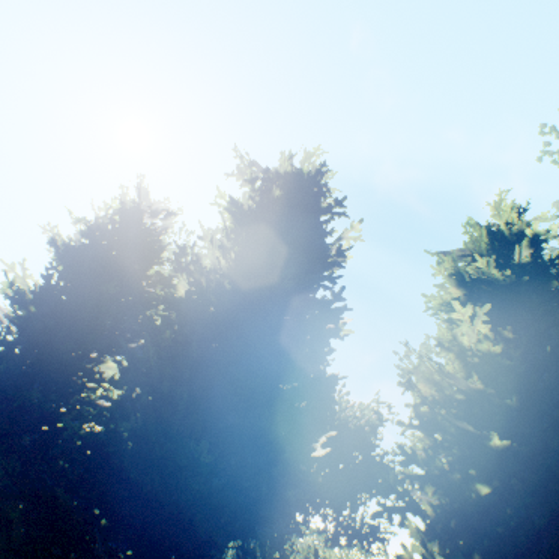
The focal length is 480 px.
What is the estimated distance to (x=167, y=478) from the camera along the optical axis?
744cm

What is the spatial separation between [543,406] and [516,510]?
63.0 inches

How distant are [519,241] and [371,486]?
23307mm

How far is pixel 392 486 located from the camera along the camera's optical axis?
280 inches

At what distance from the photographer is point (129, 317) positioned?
1129 cm

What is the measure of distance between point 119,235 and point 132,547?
718 cm

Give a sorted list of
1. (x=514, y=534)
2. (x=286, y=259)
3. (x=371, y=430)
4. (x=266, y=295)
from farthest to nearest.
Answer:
(x=371, y=430) > (x=286, y=259) > (x=266, y=295) > (x=514, y=534)

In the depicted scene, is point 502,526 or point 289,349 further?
point 289,349

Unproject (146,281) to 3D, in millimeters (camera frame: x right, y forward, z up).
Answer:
(-3644, 13182, -79)

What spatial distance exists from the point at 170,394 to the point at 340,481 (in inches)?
1030

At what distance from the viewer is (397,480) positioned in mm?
7183

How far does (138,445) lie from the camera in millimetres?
7625

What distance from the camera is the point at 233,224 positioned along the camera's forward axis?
39.4 ft

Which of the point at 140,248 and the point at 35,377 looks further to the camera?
the point at 140,248

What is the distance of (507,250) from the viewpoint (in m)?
10.7

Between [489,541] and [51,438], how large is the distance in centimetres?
768

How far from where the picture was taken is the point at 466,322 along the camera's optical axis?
27.7 feet

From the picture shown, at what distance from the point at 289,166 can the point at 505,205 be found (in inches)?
206

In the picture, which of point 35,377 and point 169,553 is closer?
point 169,553

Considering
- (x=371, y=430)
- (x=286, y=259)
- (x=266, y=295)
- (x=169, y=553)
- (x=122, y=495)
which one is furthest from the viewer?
(x=371, y=430)

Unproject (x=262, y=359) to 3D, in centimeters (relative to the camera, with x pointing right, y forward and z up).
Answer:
(-30, 822, -139)

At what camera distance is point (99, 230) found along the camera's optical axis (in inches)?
474

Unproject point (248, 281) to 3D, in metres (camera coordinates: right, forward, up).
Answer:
(-0.65, 10.06, -0.06)
